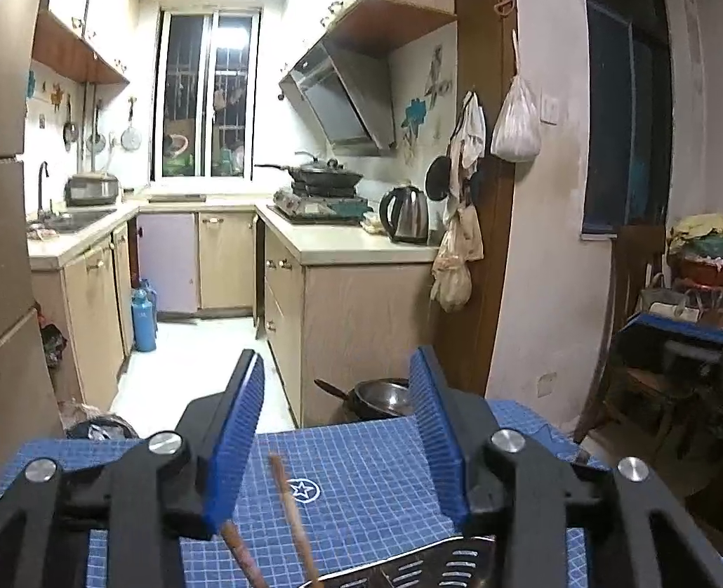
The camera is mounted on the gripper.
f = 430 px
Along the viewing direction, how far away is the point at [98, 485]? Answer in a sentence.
It's roughly 0.07 m from the lens.
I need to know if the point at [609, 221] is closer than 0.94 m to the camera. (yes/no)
no
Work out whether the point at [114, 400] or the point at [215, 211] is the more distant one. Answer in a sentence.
The point at [215, 211], it's more distant.
